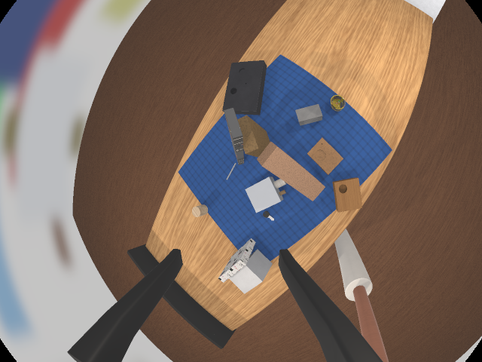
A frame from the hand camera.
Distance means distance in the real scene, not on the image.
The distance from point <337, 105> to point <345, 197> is 10 inches.
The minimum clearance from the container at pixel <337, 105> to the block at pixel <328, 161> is 4 inches.
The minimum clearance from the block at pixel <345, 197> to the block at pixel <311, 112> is 7 inches.
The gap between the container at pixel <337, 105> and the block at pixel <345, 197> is 7 inches.
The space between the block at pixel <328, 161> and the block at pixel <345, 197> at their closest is 1 inch.
